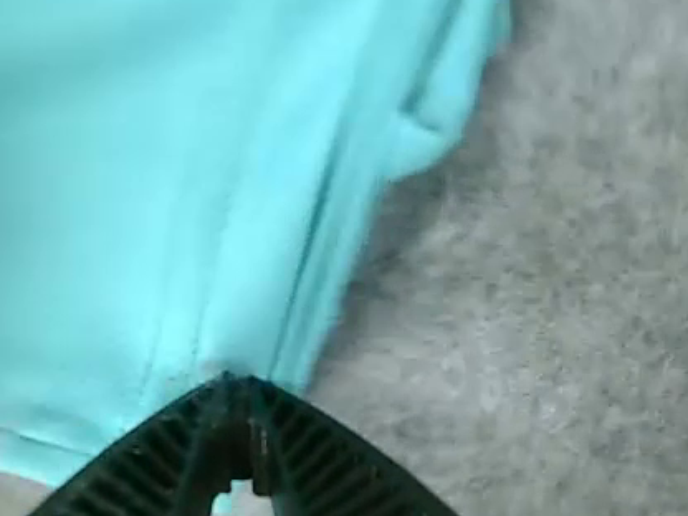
| 3D distance between pixel [258, 225] and the teal shirt at [62, 141] | 3.6 cm |
| depth at the teal shirt at [62, 141] | 12.4 cm |
| estimated depth of pixel [533, 462] | 15.7 cm |
| pixel [498, 58] depth (from camera) | 12.7 cm |
| pixel [240, 219] depth | 12.7 cm |
| measured depth of pixel [258, 225] | 12.7 cm |
| distance camera to pixel [167, 114] | 12.3 cm |
